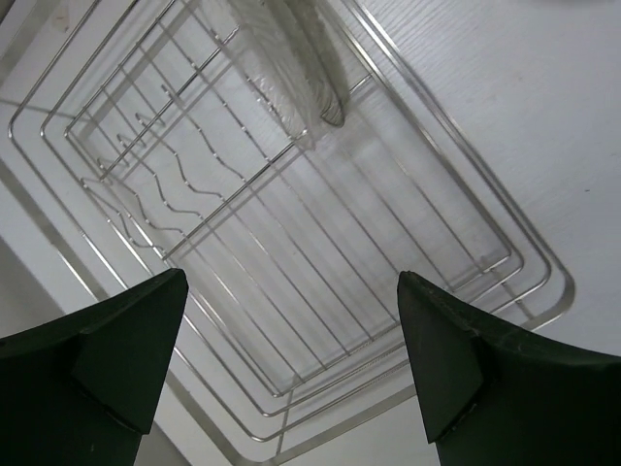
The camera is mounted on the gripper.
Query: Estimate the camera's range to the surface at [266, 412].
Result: 44.1 centimetres
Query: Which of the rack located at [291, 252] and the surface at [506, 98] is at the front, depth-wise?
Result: The surface at [506, 98]
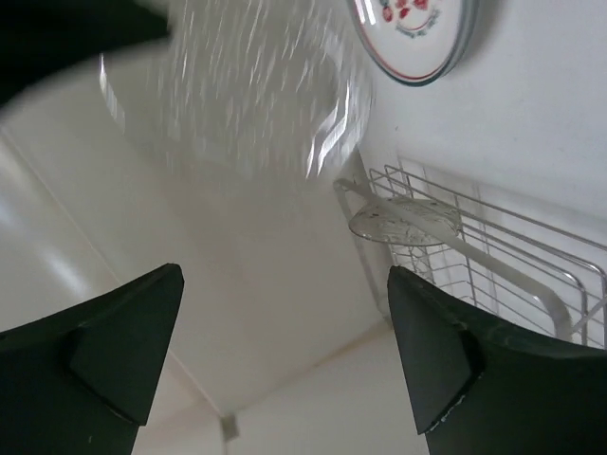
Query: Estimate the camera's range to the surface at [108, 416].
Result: 9.2 centimetres
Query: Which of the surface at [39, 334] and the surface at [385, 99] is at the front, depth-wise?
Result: The surface at [39, 334]
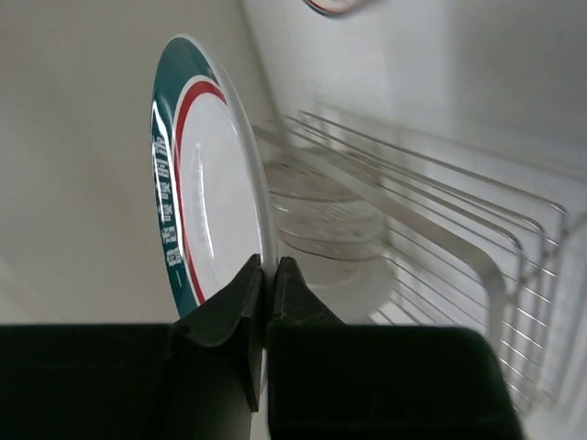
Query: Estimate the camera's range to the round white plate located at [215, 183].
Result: 21.6 centimetres
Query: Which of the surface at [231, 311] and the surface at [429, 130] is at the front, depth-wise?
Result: The surface at [231, 311]
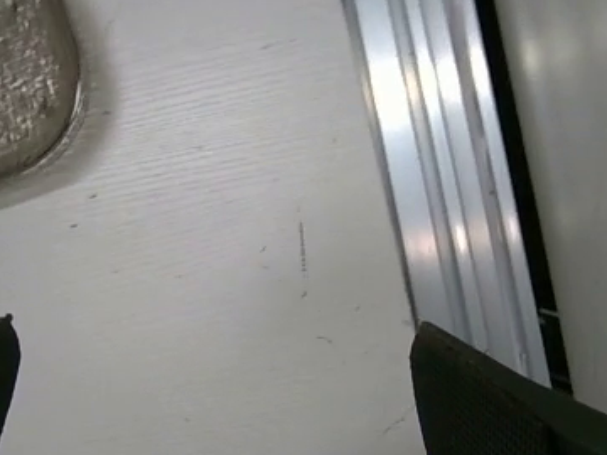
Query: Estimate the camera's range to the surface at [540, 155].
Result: 39.5 centimetres
